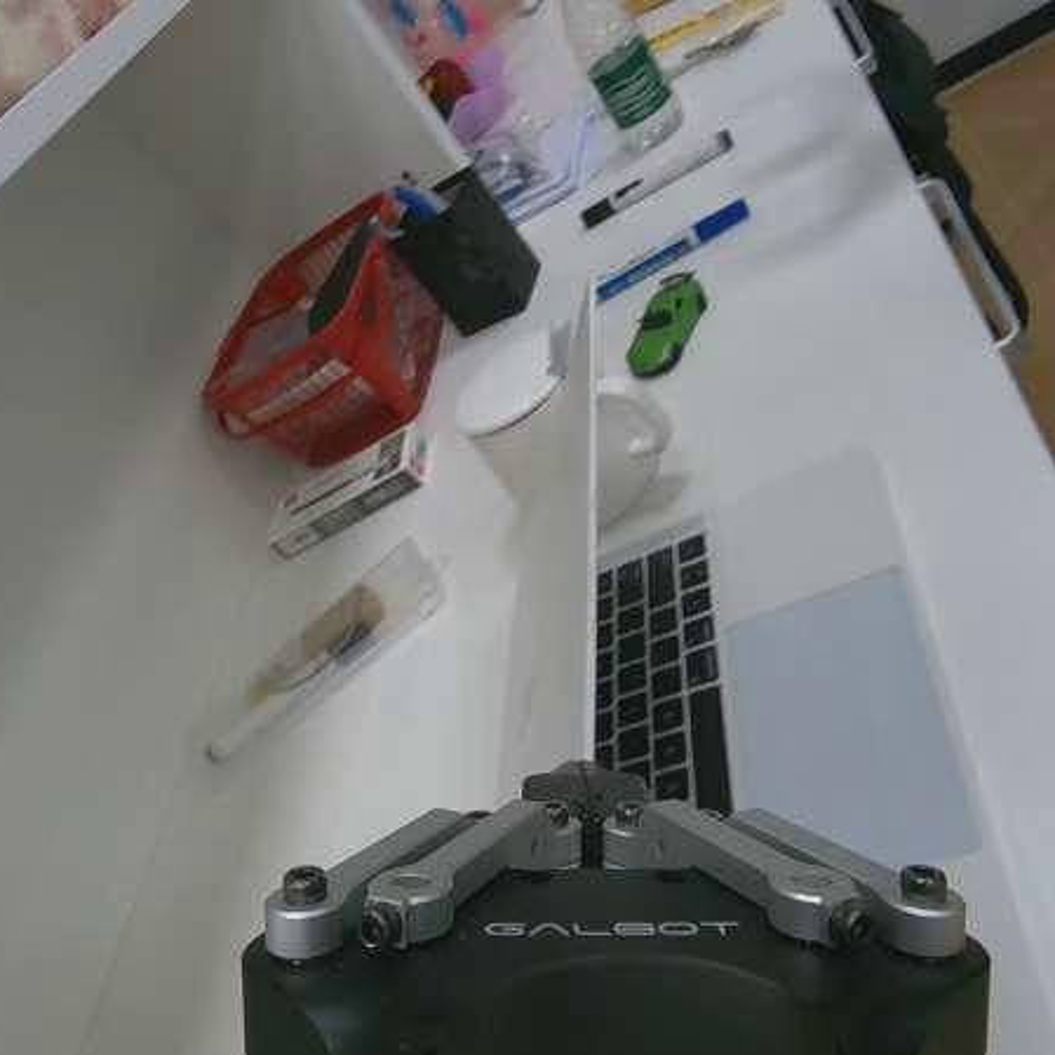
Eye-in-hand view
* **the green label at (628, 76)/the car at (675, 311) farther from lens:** green label
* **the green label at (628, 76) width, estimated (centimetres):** 5.3
